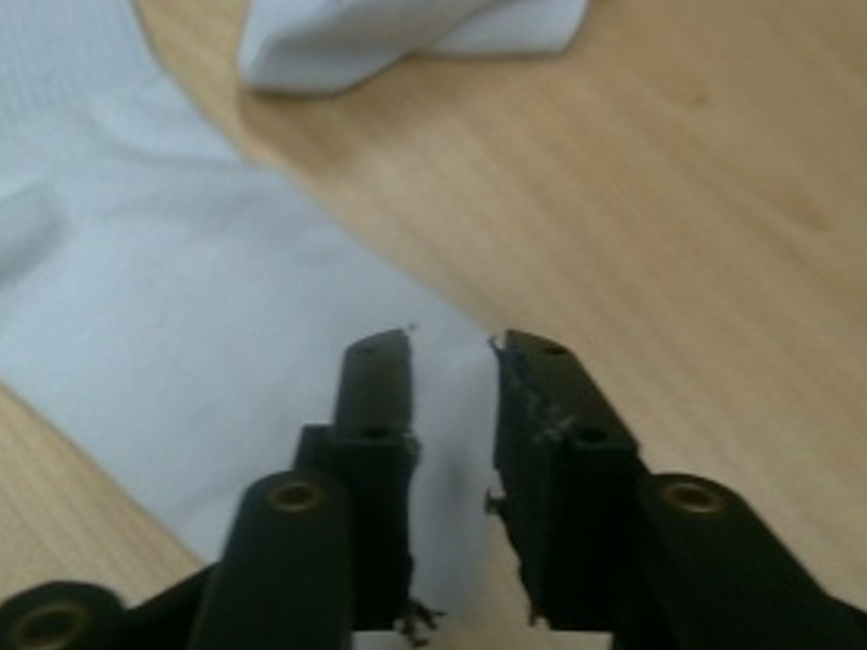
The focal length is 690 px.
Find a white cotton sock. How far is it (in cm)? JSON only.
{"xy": [124, 265], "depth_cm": 16.3}
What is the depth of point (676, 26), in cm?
20.9
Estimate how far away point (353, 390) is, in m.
0.089
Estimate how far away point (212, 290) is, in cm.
16.5
